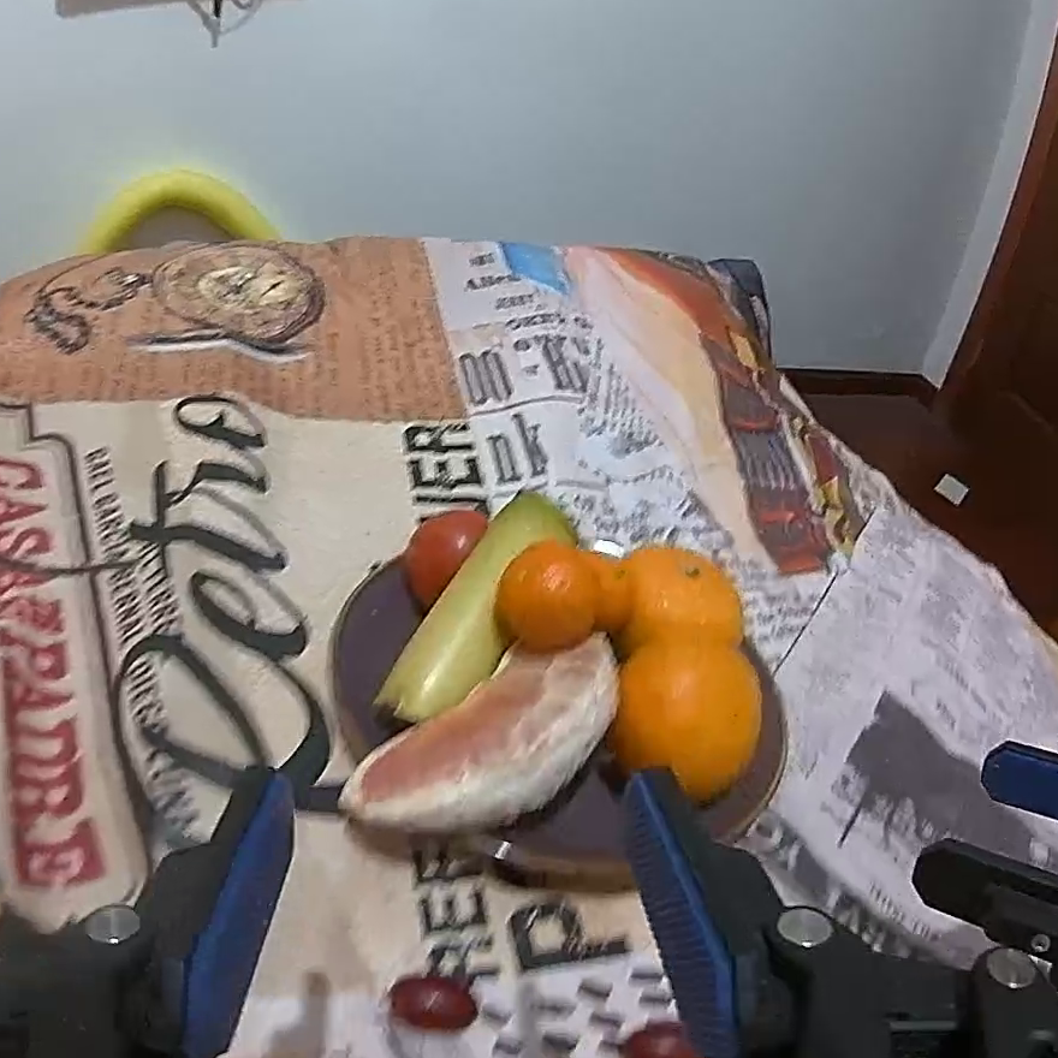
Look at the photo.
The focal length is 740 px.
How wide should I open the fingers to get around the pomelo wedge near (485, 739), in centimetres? 4.4 cm
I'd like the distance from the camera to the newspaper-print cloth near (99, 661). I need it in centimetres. 29.7 cm
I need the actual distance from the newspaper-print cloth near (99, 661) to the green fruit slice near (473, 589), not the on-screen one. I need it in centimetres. 16.8 cm
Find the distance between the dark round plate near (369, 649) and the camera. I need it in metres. 0.300 m
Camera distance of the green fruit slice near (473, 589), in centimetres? 27.7 cm
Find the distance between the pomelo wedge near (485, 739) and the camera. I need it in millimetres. 232 mm
